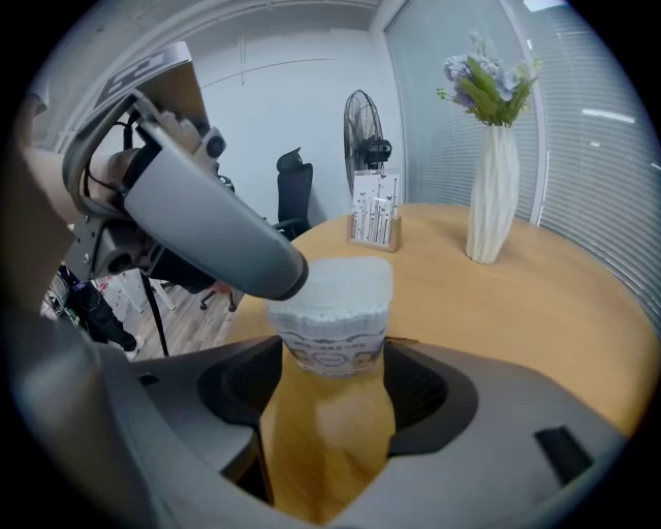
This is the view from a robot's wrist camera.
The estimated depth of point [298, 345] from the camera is 8 cm.
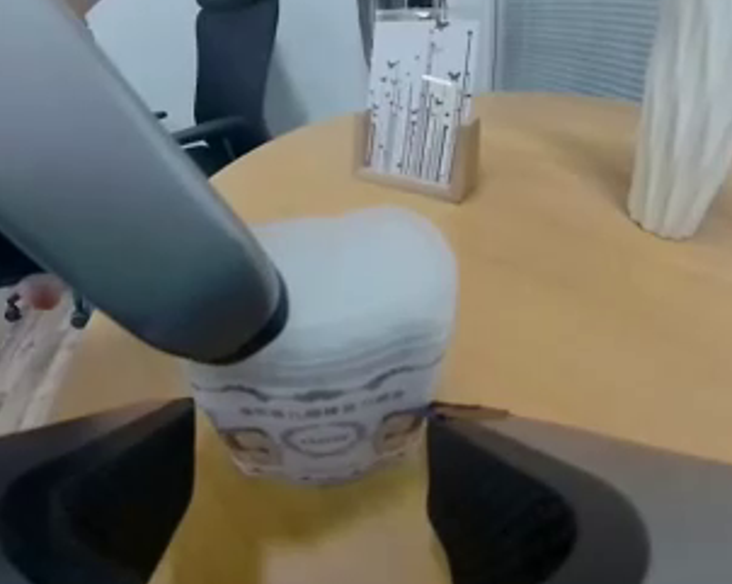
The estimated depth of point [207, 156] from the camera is 91 cm.
